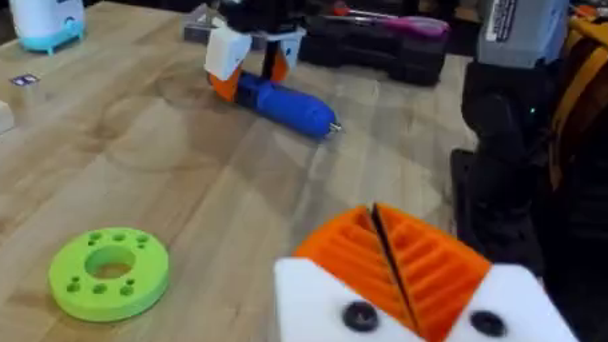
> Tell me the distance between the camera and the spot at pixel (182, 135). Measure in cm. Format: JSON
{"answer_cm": 57.6}
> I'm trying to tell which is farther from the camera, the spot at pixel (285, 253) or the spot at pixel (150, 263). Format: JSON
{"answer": "spot at pixel (285, 253)"}
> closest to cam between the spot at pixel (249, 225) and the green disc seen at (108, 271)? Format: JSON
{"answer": "green disc seen at (108, 271)"}
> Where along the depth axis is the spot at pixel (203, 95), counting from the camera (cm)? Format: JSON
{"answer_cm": 67.8}
